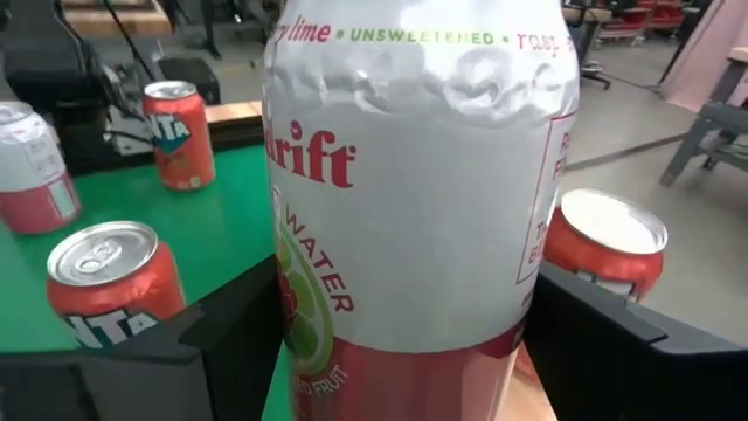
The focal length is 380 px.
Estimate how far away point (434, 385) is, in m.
0.08
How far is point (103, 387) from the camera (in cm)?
4.0
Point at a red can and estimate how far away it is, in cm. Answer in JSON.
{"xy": [112, 281], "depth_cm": 19.9}
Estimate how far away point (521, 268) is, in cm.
7.4
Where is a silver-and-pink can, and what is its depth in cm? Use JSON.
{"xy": [40, 204], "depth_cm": 37.2}
